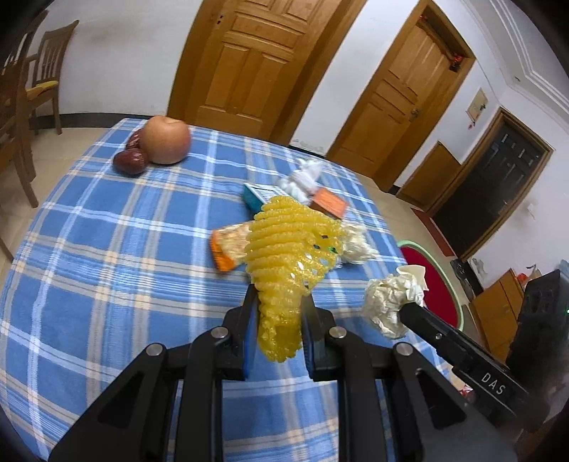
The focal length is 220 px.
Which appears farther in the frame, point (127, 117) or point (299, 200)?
point (127, 117)

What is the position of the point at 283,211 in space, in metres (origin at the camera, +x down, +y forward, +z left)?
(-0.013, 0.116, -0.001)

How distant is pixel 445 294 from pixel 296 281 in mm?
511

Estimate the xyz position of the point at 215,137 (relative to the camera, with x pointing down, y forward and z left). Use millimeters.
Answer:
(-183, 367, 124)

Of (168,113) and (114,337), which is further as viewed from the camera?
(168,113)

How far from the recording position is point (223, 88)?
53.82 inches

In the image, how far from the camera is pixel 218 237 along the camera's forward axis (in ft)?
0.658

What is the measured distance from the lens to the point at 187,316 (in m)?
0.154

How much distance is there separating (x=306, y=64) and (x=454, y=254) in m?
2.679

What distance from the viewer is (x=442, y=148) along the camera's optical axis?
6.050ft

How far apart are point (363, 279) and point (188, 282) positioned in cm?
21.1

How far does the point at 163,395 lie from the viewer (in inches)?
1.87

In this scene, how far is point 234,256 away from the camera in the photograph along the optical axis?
0.627 feet

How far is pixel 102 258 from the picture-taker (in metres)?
0.147

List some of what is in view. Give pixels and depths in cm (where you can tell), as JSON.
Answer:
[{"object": "apple", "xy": [165, 140], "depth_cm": 22.9}, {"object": "yellow foam fruit net", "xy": [292, 249]}, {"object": "blue checked tablecloth", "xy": [107, 249], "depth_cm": 15.5}, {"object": "snack wrapper", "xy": [228, 243], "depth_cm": 19.8}]

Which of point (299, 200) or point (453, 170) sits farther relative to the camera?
point (453, 170)

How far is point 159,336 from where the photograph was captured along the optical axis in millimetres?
134

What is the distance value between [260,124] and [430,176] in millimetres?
2084
